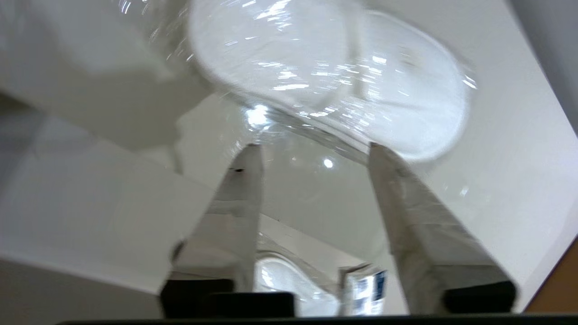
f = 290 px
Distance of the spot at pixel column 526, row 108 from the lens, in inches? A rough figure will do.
It's roughly 16 in from the lens.
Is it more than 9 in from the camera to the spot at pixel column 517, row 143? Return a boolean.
true
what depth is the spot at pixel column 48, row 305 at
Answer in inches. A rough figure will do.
I'd estimate 17 in.
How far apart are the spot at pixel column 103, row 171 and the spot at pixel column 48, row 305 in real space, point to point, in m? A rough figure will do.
That's roughly 0.22 m.
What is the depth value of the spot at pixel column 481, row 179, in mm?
Approximately 408 mm.
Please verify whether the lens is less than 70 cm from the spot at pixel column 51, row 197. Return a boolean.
true
